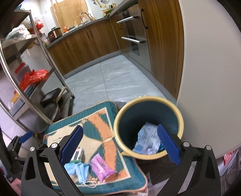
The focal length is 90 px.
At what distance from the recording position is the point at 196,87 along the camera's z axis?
203 millimetres

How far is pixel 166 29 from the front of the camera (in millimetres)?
305

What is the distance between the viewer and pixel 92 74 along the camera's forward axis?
1.321 meters

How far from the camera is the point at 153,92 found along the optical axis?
0.748 m

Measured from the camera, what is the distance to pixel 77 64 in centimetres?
146.9

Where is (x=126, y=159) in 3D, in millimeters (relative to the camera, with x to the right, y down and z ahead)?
(19, 199, 262)

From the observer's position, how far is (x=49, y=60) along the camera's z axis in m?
0.649

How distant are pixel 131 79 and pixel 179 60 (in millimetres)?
630

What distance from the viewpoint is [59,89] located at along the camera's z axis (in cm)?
81.1

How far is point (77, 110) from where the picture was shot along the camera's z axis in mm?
852

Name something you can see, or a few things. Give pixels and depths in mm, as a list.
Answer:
- box (77, 154): 288 mm
- pink packet (100, 168): 217 mm
- bin (148, 128): 445 mm
- printed wrapper (148, 140): 401 mm
- cushion (93, 120): 416 mm

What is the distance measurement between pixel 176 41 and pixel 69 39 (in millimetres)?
1549

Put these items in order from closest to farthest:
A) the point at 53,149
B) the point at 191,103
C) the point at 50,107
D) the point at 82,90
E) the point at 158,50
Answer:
the point at 53,149 → the point at 191,103 → the point at 158,50 → the point at 50,107 → the point at 82,90

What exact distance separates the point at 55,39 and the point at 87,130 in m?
1.747

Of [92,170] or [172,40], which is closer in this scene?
[92,170]

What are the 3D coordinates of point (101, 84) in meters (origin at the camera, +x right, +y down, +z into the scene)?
(-0.222, -0.179, 1.049)

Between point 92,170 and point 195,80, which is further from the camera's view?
point 92,170

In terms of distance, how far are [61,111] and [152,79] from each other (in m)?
0.880
